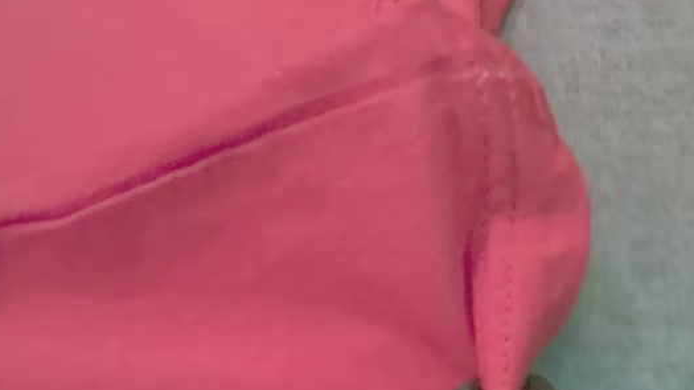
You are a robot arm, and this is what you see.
<question>depth of pixel (135,212)
I need it in mm.</question>
<answer>~126 millimeters</answer>
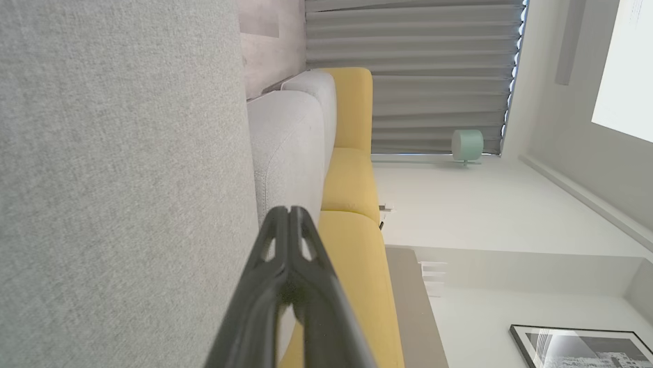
<question>depth of pixel (446,79)
I need it in mm.</question>
<answer>~3526 millimeters</answer>
